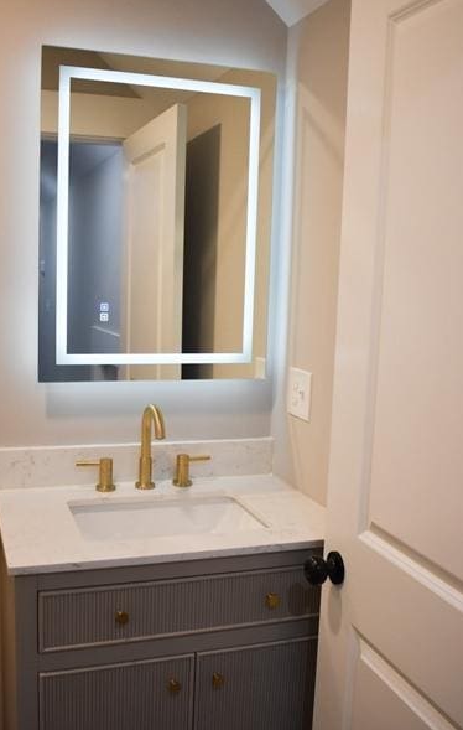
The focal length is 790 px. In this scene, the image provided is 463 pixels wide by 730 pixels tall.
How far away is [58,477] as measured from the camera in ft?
6.83

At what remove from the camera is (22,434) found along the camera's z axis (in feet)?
6.75

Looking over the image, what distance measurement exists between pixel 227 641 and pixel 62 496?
57cm

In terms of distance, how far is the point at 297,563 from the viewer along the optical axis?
1.80 metres

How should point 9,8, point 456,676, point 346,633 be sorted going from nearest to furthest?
point 456,676 < point 346,633 < point 9,8

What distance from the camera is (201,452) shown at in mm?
2213

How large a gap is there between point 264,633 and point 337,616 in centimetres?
27

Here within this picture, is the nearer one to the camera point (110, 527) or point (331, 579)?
point (331, 579)

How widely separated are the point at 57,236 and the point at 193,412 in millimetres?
608

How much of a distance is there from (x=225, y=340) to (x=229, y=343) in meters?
0.01

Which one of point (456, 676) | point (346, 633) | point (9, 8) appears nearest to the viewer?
point (456, 676)

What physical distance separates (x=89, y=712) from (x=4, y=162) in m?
1.29

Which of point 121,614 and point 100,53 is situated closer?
point 121,614

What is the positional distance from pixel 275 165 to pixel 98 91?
1.66 feet

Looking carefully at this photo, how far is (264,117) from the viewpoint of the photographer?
2.14m

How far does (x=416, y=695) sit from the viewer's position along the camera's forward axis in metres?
1.32

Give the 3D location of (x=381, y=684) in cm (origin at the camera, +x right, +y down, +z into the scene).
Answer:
(27, 58, 142)

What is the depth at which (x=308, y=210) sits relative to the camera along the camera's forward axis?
6.69 feet

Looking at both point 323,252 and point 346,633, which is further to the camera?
point 323,252

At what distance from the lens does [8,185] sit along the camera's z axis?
197 centimetres

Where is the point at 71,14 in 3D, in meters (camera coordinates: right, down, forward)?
(-0.40, -0.87, 1.97)

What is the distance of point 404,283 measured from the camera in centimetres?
133

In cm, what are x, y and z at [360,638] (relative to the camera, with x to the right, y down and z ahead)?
(25, 53, 151)
